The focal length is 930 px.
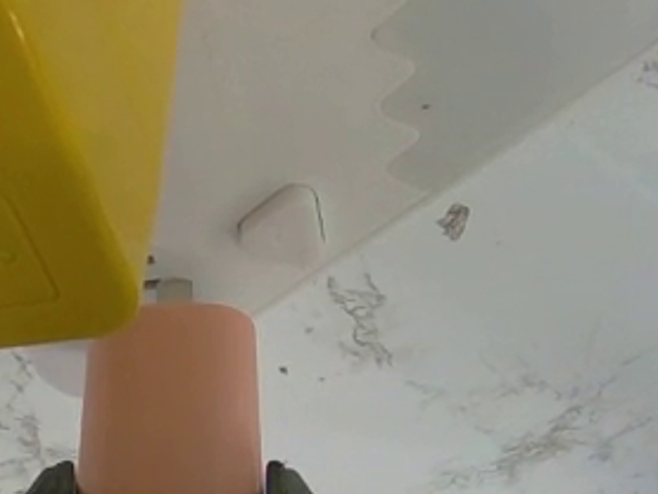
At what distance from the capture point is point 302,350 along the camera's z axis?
241 mm

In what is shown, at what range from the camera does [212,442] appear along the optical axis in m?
0.128

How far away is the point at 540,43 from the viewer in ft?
0.443

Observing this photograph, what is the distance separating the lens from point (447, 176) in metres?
0.150

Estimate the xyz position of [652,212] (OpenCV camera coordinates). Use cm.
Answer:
(7.6, -0.7, 23.9)

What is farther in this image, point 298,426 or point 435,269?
point 298,426

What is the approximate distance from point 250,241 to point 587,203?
0.348 ft

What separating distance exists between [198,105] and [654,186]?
0.444 feet

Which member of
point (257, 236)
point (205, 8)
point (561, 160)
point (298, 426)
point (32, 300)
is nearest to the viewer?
point (32, 300)

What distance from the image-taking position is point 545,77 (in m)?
0.139

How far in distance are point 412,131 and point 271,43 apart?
0.026 metres

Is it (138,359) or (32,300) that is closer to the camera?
(32,300)

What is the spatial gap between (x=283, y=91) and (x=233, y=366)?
40mm

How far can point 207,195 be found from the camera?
14.7 cm

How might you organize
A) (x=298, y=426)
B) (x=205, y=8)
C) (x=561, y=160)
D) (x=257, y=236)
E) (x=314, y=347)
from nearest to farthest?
(x=205, y=8) < (x=257, y=236) < (x=561, y=160) < (x=314, y=347) < (x=298, y=426)

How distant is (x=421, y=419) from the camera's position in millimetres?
276

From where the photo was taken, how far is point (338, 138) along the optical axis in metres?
0.143

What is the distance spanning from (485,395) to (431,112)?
0.150 m

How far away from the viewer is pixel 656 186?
9.17 inches

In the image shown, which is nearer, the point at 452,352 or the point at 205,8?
the point at 205,8

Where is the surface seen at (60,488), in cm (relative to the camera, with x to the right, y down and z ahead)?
(-3.6, 3.2, 11.9)

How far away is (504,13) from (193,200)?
0.052 meters

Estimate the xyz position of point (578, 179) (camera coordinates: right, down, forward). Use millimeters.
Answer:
(55, -15, 225)
